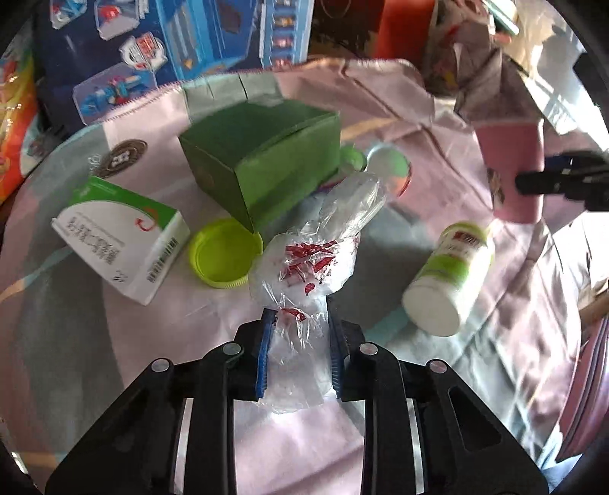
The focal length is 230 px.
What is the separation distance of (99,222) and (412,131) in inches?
15.25

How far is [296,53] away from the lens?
0.988ft

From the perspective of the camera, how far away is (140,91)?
0.739 feet

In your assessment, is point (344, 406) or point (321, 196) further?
point (321, 196)

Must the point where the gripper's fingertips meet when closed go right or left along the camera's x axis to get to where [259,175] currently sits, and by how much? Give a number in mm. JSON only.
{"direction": "left", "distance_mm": 22}

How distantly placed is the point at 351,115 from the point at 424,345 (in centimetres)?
31.3

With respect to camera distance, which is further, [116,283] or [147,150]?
[147,150]

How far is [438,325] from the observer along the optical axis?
135mm

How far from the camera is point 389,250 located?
0.189 m

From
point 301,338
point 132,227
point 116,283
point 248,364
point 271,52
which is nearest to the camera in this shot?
point 248,364

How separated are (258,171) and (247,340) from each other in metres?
0.095

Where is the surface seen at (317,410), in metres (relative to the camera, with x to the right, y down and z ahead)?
(0.013, 0.103, 0.122)

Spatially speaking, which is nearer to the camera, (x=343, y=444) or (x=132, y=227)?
(x=343, y=444)

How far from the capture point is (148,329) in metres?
0.137

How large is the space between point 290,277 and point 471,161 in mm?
353

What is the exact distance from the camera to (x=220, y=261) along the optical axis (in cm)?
16.9

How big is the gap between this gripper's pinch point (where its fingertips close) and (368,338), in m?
0.061

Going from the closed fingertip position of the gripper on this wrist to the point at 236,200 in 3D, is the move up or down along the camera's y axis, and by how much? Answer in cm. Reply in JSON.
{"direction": "up", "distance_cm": 6.6}

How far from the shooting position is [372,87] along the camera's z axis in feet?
1.103

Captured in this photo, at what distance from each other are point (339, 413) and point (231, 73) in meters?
0.431

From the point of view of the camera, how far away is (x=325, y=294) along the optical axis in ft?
0.342

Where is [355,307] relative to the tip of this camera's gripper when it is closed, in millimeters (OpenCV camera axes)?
(42, 8, 30)

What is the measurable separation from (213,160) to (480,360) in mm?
264

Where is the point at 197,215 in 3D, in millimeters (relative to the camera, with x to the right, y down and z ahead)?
(-87, -28, 191)

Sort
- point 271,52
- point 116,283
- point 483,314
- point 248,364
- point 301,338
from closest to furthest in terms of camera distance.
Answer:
point 248,364
point 301,338
point 116,283
point 483,314
point 271,52

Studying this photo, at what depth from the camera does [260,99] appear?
181 mm

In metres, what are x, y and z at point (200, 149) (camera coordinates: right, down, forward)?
(-0.068, -0.068, 0.144)
